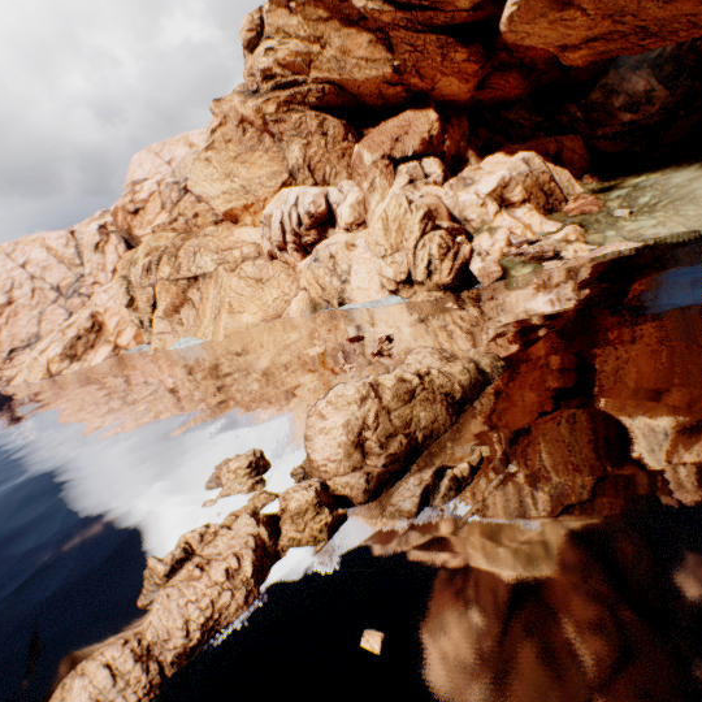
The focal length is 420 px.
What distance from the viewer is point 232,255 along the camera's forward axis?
53.8 m

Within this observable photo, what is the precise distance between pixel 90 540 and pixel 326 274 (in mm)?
30869

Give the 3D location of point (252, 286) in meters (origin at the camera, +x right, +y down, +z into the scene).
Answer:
(-12.11, -8.01, 49.85)

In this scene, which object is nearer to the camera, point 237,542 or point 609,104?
point 237,542

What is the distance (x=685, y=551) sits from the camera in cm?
794

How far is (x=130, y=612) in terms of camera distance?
34.2 ft

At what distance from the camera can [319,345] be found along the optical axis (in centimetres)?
2987

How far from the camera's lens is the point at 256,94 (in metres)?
46.7

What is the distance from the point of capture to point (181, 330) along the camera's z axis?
52748 millimetres

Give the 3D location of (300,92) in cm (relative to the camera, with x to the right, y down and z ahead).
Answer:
(-557, -2844, 4390)

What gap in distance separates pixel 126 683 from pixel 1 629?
20.4 ft

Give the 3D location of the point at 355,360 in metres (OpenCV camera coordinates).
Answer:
(0.19, 0.47, 23.79)

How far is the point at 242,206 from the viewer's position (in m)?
54.6

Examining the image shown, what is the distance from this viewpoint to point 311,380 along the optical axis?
23.0 m

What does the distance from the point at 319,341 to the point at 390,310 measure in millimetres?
6597

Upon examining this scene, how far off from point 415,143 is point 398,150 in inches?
68.3

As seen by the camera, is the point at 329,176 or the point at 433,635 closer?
the point at 433,635

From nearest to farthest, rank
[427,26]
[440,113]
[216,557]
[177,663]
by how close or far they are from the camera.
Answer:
[177,663]
[216,557]
[427,26]
[440,113]

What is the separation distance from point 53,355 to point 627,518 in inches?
2985

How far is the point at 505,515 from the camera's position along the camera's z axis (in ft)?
32.6

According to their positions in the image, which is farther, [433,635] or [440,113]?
[440,113]

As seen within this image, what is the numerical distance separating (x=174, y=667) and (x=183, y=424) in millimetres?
15450

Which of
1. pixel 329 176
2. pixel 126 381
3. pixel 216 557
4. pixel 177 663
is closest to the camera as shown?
pixel 177 663
